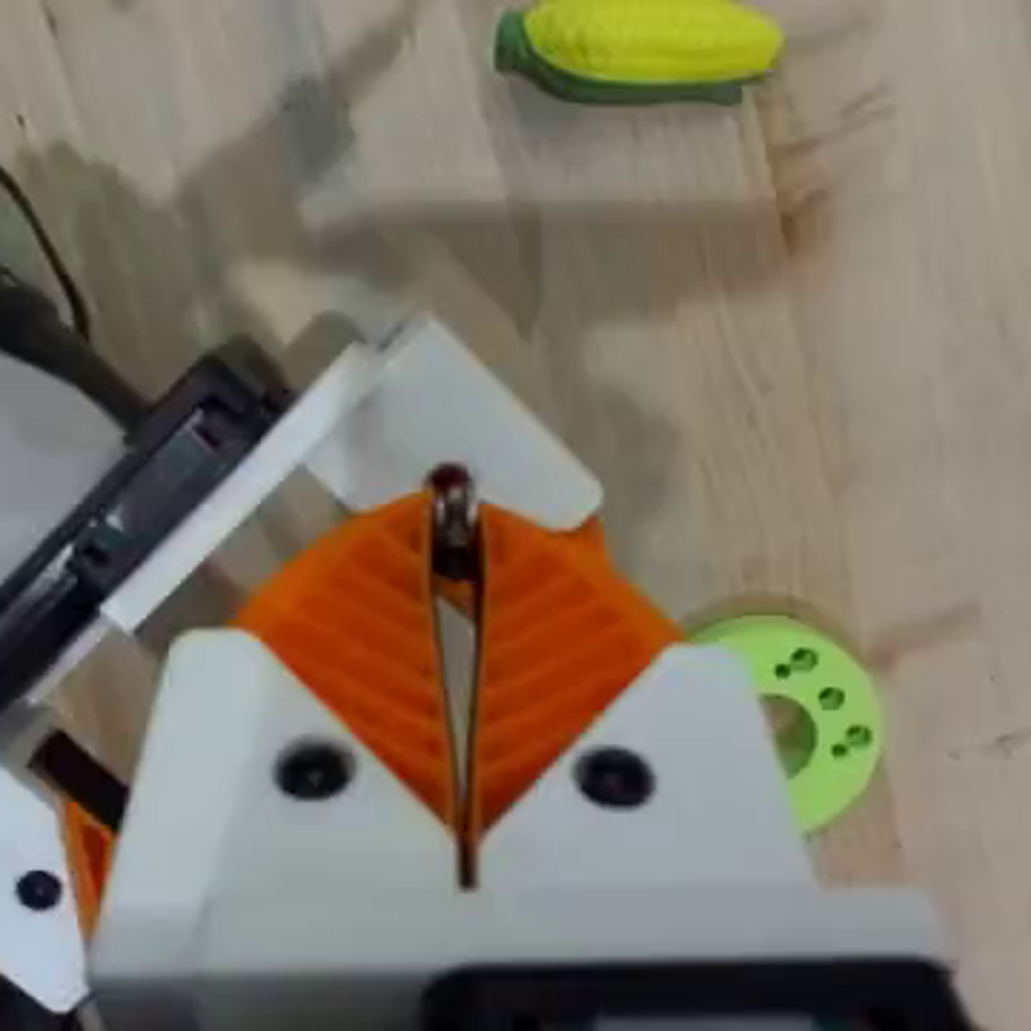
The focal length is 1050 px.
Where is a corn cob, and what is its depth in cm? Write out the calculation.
Location: (634, 44)
Edge pixels: (494, 52), (783, 52)
Span in pixels = 783 − 494 = 289 px
Physical span ≈ 9.3 cm
Distance = focal length × physical span ÷ span in pixels = 1050 × 9.3 ÷ 289 = 33.8 cm
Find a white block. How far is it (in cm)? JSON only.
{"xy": [422, 431], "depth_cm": 21.0}
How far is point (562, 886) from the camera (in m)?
0.102
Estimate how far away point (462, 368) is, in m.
0.208
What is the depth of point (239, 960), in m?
0.095
